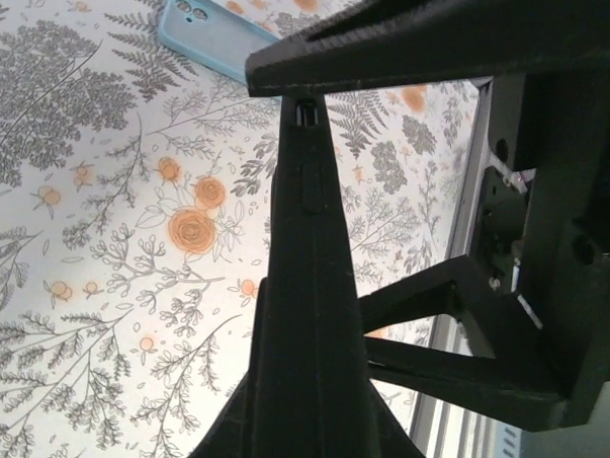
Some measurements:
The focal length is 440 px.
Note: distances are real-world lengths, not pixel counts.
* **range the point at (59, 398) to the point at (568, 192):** 11.6 inches
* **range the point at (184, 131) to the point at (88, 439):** 9.8 inches
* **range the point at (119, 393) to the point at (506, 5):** 12.0 inches
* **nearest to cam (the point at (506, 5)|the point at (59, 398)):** the point at (506, 5)
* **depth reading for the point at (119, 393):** 11.4 inches
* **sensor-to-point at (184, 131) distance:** 15.2 inches
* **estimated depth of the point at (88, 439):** 10.6 inches
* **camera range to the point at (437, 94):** 25.2 inches
